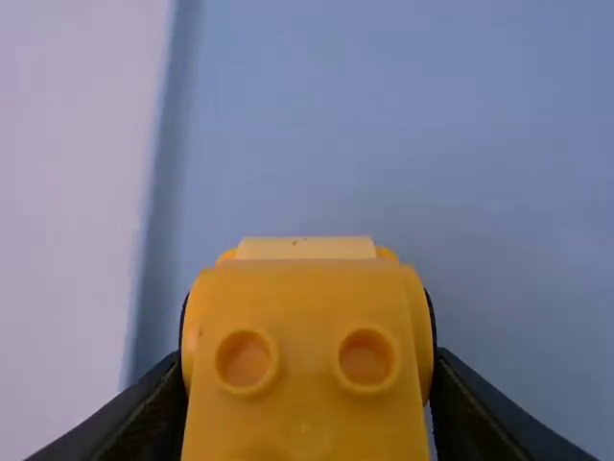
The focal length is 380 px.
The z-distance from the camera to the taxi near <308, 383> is 68 mm.
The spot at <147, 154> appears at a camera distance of 136 mm.
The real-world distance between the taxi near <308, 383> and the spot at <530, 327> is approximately 82 mm.
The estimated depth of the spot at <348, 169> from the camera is 129 mm.
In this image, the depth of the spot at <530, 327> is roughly 114 mm.
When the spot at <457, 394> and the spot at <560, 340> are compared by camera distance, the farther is the spot at <560, 340>.
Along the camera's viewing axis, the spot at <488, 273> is 118 mm out.
